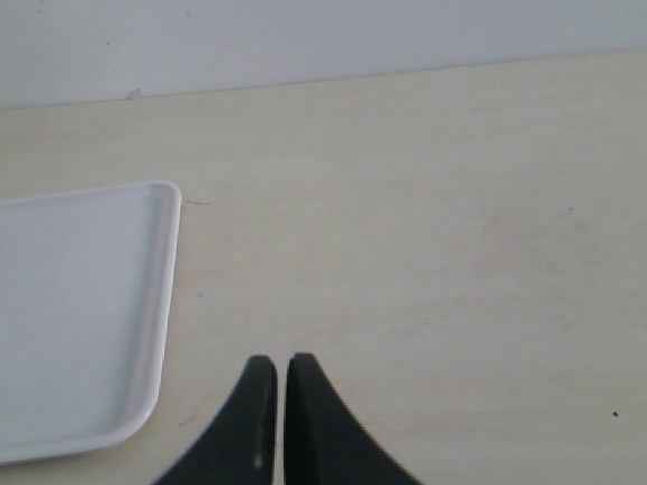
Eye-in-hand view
**470 mm forward along the gripper axis — would that still leave it short of the tray @ (41,316)? Write 1 for yes and 0 for no.**
0

**Which way to the tray @ (41,316) from the tool tip, left or right?**
left

